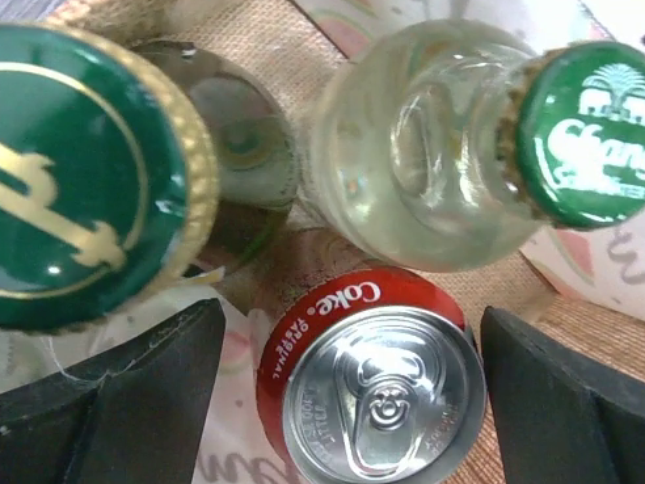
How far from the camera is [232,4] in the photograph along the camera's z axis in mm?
207

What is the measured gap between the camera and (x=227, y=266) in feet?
0.44

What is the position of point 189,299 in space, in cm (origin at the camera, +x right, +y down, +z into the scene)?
(-5.3, 2.3, 21.1)

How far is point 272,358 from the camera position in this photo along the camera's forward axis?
0.13m

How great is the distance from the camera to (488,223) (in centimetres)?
10.6

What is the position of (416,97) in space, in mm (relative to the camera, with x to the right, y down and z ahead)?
(19, -28, 101)

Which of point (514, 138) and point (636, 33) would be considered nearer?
point (514, 138)

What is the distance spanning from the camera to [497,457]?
179mm

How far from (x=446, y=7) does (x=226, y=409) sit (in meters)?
0.14

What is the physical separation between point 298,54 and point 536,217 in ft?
0.55

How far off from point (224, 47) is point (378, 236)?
0.13 meters

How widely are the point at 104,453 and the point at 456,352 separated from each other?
0.276 ft

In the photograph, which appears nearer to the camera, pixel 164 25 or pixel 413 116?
pixel 413 116

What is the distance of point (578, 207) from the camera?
0.07m

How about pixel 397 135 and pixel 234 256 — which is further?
pixel 234 256

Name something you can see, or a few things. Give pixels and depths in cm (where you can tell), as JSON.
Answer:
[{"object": "green-capped dark bottle", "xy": [50, 175]}, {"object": "coke can", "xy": [378, 396], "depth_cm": 12.7}, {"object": "clear chang bottle", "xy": [463, 160]}]

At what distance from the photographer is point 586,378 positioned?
0.287 ft

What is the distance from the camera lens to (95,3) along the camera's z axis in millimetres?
81
